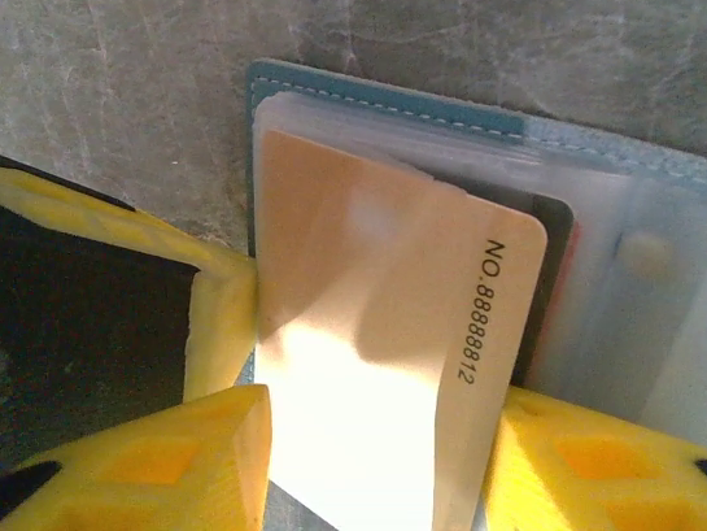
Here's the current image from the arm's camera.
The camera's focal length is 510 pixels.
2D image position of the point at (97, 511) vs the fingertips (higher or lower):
lower
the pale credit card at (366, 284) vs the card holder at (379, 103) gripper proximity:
pale credit card
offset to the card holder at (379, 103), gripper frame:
right by 1 mm, up by 51 mm, forward by 22 mm
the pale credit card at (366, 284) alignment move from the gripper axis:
left by 1 mm, up by 22 mm
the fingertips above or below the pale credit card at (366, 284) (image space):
below
